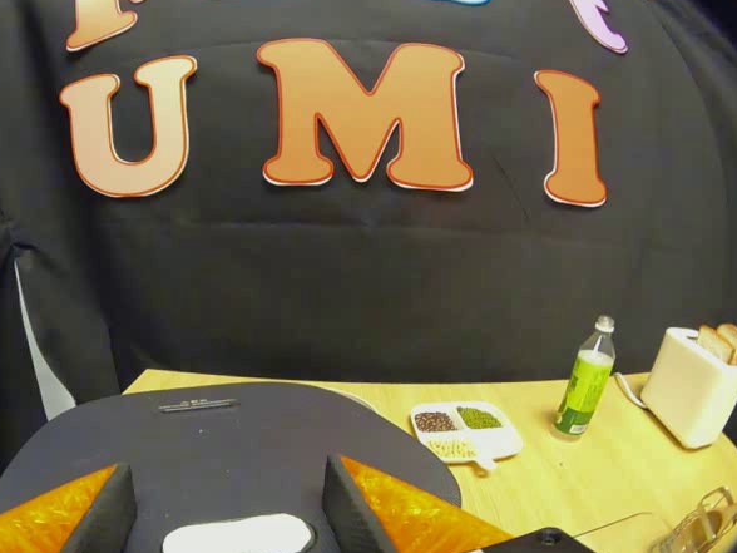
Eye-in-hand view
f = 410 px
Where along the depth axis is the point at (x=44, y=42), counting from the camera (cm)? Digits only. 54.3
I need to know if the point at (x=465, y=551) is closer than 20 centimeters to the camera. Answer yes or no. Yes.
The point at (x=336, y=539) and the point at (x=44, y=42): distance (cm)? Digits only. 109.0
